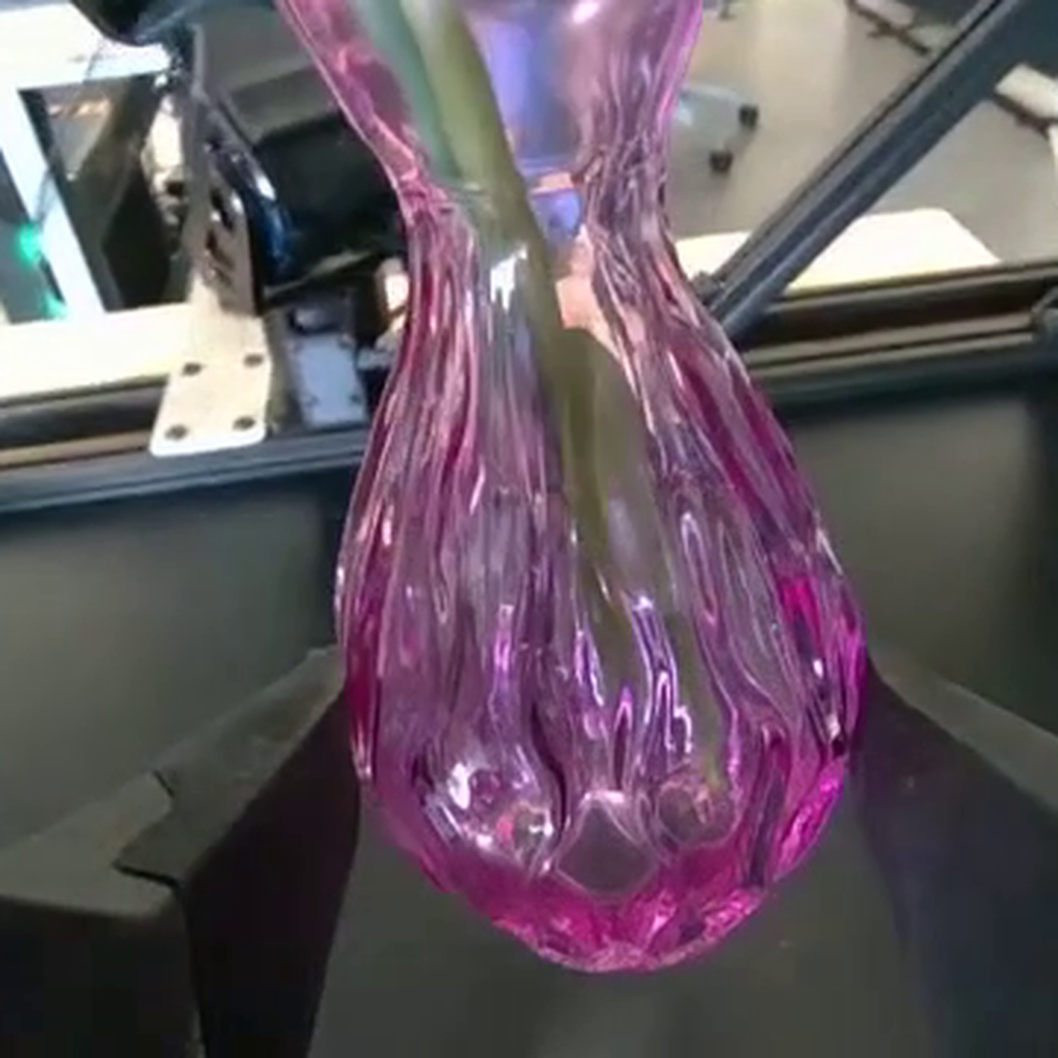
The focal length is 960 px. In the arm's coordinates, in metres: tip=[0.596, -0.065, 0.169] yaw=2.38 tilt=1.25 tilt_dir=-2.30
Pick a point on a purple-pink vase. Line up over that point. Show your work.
Purple-pink vase: pixel (603, 627)
Spot straight below the gripper: (608, 703)
Offset right in the image ≈ 0.000 m
Offset up in the image ≈ -0.006 m (measured parallel to the ground, though from here the point appears above the landing spot)
Image right, in the arm's axes = (cos(yaw), sin(yaw)) = (cos(2.38), sin(2.38)) = (-0.724, 0.690)
Image up, in the arm's axes = (-sin(yaw), cos(yaw)) = (-0.690, -0.724)
Move = offset right · image right + offset up · image up = 0.000 · (-0.724, 0.690) + (-0.006) · (-0.690, -0.724) = (0.004, 0.004) m
Goal = tip + move = (0.596, -0.065) + (0.004, 0.004) = (0.600, -0.061) m
Length of the move = √(0.004² + 0.004²) = 0.006 m
Already lined up (within 0.02 m)? 0.006 < 0.02, so yes
